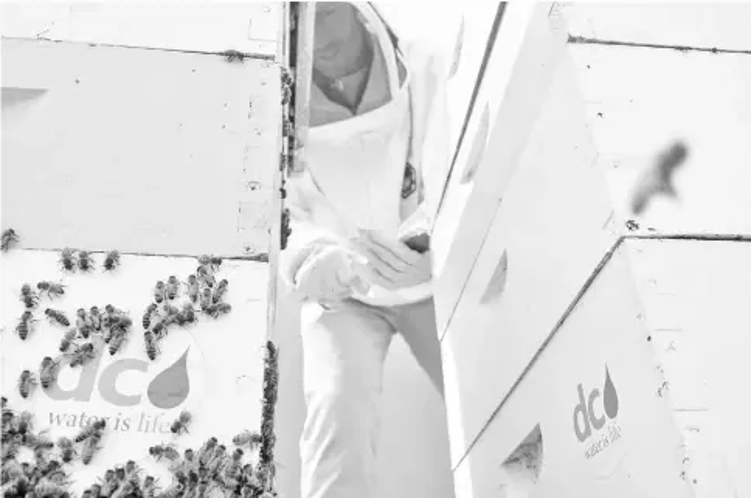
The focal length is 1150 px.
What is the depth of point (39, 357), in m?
1.86
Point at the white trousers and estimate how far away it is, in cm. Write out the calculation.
Location: (354, 390)
Opposite edges: (317, 497), (382, 309)
Span in pixels = √((382 − 317)² + (497 − 309)²) = 199 px
Real span ≈ 48.0 cm
Depth = focal length × real span ÷ span in pixels = 1150 × 48.0 ÷ 199 = 277.4 cm
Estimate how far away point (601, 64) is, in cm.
191.3
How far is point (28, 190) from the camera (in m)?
1.98
